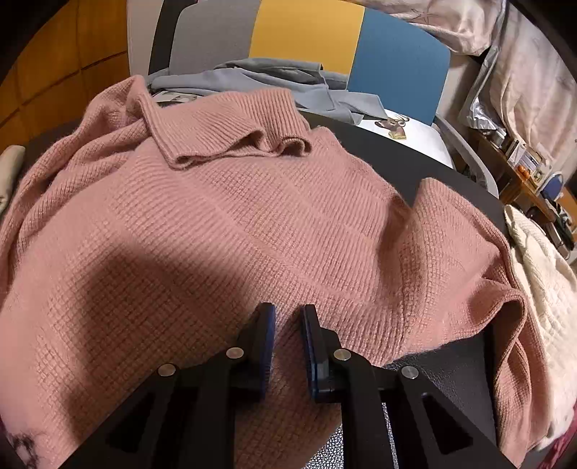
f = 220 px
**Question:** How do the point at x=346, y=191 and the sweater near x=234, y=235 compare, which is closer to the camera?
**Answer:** The sweater near x=234, y=235

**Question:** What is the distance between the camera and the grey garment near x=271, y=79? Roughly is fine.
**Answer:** 53cm

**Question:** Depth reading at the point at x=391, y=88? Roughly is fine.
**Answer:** 58cm

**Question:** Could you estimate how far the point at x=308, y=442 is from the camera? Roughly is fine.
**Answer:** 7cm

